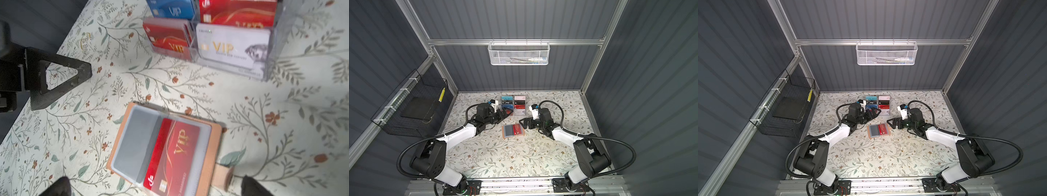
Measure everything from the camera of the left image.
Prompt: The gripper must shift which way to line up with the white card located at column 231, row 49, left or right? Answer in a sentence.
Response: With the gripper as reference, the white card located at column 231, row 49 sits to the right.

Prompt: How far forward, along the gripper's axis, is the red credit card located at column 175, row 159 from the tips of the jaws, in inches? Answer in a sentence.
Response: The along-axis distance from the fingertips to the red credit card located at column 175, row 159 works out to 3.6 inches.

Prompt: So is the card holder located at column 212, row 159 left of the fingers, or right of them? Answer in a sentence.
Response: The side of the gripper that the card holder located at column 212, row 159 is on is the right.

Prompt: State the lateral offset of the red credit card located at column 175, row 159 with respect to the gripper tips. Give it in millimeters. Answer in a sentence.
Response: The arm's lateral step to align the jaws with the red credit card located at column 175, row 159 is 25 millimeters to the right.

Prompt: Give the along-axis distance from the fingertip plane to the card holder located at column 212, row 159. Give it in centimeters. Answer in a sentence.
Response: Measured along the approach axis, the fingertips are short of the card holder located at column 212, row 159 by 7.7 centimeters.

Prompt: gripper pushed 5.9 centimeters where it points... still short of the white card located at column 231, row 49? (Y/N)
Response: Y

